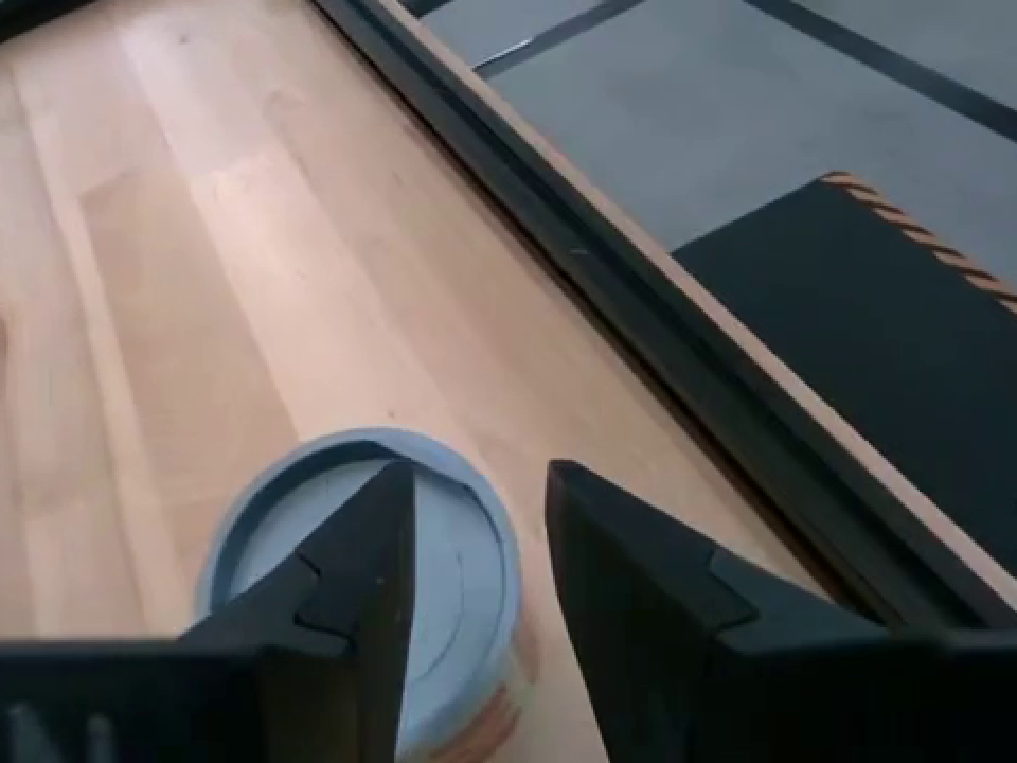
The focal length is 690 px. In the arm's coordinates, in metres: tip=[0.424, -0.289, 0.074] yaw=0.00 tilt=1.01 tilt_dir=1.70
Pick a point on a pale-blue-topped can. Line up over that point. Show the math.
Pale-blue-topped can: pixel (460, 577)
Spot straight below the gripper: (507, 561)
Error right in the picture ≈ -0.009 m
Error up in the picture ≈ -0.002 m
Picture right, in the arm's axes = (cos(yaw), sin(yaw)) = (cos(0.00), sin(0.00)) = (1.000, 0.000)
Picture up, in the arm's axes = (-sin(yaw), cos(yaw)) = (0.000, 1.000)
Move = error right * picture right + error up * picture up = -0.009 * (1.000, 0.000) + (-0.002) * (0.000, 1.000) = (-0.009, -0.002) m
Target = tip + move = (0.424, -0.289) + (-0.009, -0.002) = (0.415, -0.291) m
Distance to move = sqrt((-0.009)^2 + (-0.002)^2) = 0.009 m
Lined up before moving (within 0.02 m)? 0.009 < 0.02, so yes
